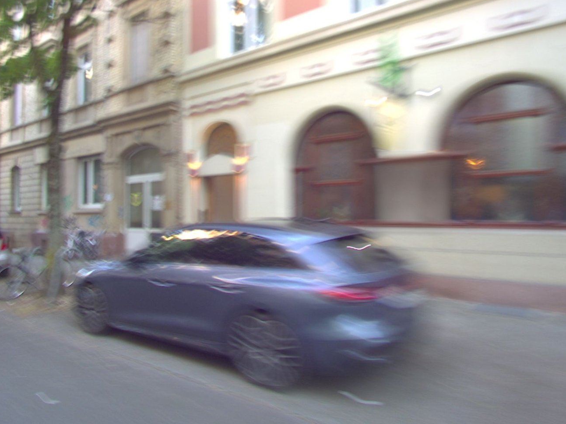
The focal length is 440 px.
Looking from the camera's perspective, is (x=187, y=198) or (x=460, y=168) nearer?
(x=460, y=168)

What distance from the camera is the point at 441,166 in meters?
7.76

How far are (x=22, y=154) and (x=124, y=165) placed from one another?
279 inches

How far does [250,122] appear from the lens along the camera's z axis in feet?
32.4

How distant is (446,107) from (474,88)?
1.60 feet

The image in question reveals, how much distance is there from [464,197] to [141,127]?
27.9 feet

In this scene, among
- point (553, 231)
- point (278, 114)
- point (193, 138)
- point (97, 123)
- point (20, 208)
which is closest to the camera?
point (553, 231)

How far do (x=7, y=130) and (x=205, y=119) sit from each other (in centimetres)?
1234

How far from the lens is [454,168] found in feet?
25.1

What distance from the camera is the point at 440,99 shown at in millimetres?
7536

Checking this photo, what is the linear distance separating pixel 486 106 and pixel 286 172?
3878 millimetres

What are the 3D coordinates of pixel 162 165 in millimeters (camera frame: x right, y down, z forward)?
(-3401, -1284, 12036)

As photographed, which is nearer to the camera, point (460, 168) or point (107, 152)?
point (460, 168)

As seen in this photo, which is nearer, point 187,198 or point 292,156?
point 292,156

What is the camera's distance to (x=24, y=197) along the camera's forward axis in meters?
16.7

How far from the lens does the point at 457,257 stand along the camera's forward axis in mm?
7306

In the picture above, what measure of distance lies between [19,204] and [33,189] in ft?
7.83

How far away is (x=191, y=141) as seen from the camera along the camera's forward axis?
36.1 feet

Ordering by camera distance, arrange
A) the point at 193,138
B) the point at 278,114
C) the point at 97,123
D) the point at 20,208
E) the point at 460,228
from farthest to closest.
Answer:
the point at 20,208 → the point at 97,123 → the point at 193,138 → the point at 278,114 → the point at 460,228

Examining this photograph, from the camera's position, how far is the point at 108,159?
12955 millimetres

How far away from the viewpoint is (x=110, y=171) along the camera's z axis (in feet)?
42.0

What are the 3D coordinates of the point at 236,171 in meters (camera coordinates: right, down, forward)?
(-1.08, -0.92, 9.99)

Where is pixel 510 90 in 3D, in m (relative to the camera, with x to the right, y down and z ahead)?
(4.30, -2.26, 8.72)
